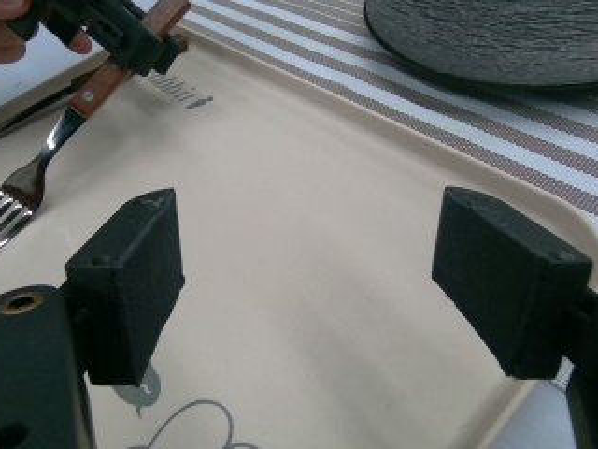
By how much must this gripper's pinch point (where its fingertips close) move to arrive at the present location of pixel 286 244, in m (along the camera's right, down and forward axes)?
(-0.010, 0.003, 0.087)

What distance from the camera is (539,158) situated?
8.44 inches

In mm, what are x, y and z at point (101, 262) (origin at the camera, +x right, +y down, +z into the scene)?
(-37, 7, 74)

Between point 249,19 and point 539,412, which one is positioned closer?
point 539,412

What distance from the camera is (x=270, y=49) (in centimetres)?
32.3

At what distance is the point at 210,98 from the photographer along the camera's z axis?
28.8 centimetres

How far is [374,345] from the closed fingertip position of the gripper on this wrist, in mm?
71

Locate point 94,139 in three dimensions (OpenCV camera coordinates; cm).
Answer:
(-14.5, -6.0, 27.9)

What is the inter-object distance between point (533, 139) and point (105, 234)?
0.730ft

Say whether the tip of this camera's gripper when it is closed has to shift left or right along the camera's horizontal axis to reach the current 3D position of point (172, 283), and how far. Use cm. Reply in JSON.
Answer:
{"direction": "left", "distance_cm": 3.4}

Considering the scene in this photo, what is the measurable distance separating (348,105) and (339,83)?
0.04 m

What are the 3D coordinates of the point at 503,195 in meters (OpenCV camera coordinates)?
(0.096, -0.014, 0.196)

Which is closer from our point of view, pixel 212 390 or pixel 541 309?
pixel 541 309

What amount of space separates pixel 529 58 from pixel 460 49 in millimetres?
40

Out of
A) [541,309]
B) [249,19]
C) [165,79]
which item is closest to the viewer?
[541,309]

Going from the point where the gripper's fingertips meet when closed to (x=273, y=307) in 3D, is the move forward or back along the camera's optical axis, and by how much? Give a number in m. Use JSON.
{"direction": "forward", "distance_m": 0.068}

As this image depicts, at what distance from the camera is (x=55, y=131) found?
24.3 cm

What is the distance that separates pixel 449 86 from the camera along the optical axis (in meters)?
0.26

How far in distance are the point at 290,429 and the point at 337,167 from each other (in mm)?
134

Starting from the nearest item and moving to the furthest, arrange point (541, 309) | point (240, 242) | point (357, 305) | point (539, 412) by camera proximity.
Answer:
1. point (541, 309)
2. point (539, 412)
3. point (357, 305)
4. point (240, 242)

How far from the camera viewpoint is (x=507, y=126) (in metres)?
0.23

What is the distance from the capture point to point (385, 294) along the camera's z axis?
0.18m

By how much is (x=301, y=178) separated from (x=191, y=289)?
0.08m

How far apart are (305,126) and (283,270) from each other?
103 millimetres

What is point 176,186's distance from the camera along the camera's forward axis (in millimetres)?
237

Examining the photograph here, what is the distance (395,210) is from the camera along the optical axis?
203 mm

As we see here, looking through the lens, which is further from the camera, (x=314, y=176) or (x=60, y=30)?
(x=60, y=30)
